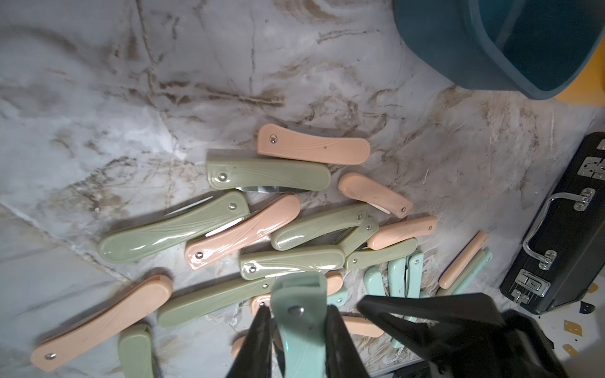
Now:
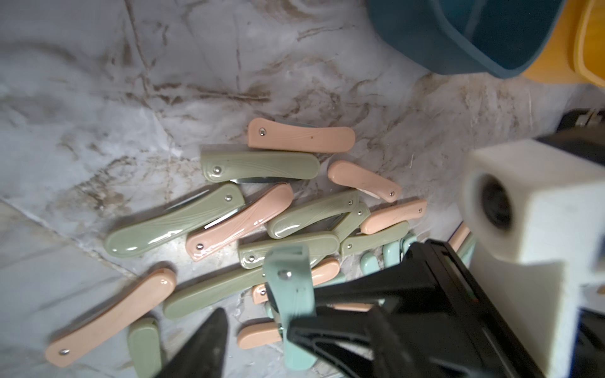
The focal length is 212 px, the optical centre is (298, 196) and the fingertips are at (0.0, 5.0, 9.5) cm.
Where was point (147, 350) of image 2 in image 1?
[138, 356]
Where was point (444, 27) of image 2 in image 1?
[480, 38]
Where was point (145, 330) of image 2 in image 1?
[137, 337]
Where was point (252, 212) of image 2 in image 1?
[257, 222]
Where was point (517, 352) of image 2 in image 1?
out of view
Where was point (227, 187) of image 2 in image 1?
[231, 195]
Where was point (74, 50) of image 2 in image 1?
[74, 39]
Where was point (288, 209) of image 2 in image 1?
[295, 220]
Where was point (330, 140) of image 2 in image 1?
[344, 151]
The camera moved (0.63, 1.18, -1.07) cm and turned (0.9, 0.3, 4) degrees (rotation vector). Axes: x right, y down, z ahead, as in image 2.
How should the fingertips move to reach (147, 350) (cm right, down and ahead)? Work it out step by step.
Same point in image 1: (138, 356)
Lens distortion: small
With the camera's turn undone = (138, 356) rotated by (-0.9, -0.3, -4) degrees = (146, 373)
Shift in y = 373 − 350 = 23 px
Pixels from centre = 373 − 196 = 177 px
Depth = (focal length × move down − pixels from centre × move ahead) / shift = (212 × 1.18 − 177 × (-1.07)) / 23 = (250.16 − (-189.39)) / 23 = 439.55 / 23 = 19.1 cm
Right of the camera ≈ -13.6 cm
Down from the camera ≈ 13.0 cm
Offset = (right, down, depth) − fingertips = (-13.6, 13.0, 19.1) − (0.0, 5.0, 9.5) = (-13.6, 8.0, 9.6) cm
Would the fingertips close on that exact spot? no
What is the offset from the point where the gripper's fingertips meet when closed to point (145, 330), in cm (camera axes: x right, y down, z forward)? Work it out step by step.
Same point in image 1: (137, 337)
Lens distortion: small
With the camera's turn undone = (137, 337) rotated by (-0.9, -0.3, -4) degrees = (144, 354)
Shift in y = 354 − 330 = 24 px
Pixels from centre = 354 − 196 = 158 px
Depth = (focal length × move down − pixels from centre × move ahead) / shift = (212 × 1.18 − 158 × (-1.07)) / 24 = (250.16 − (-169.06)) / 24 = 419.22 / 24 = 17.5 cm
Right of the camera ≈ -12.7 cm
Down from the camera ≈ 10.4 cm
Offset = (right, down, depth) − fingertips = (-12.7, 10.4, 17.5) − (0.0, 5.0, 9.5) = (-12.7, 5.4, 8.0) cm
Would the fingertips close on that exact spot? no
